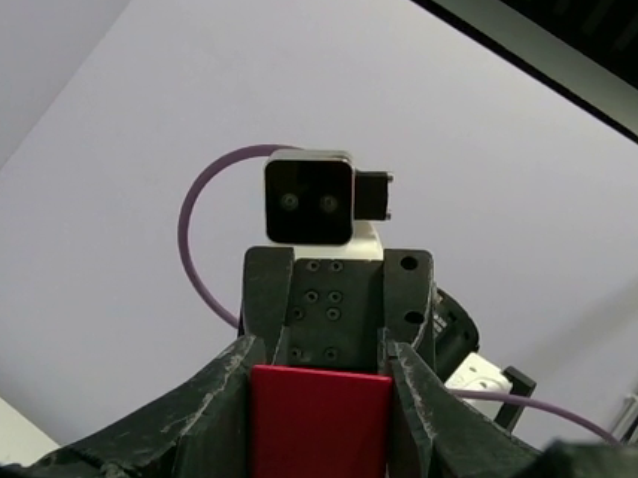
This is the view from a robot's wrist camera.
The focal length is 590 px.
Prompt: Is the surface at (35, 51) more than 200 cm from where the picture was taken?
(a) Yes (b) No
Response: b

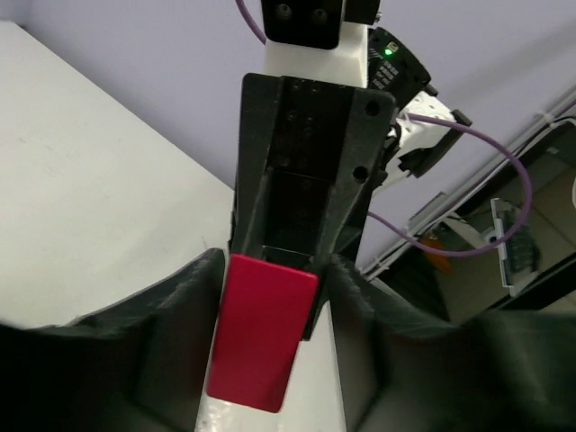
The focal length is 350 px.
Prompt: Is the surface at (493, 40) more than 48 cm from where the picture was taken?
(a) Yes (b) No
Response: a

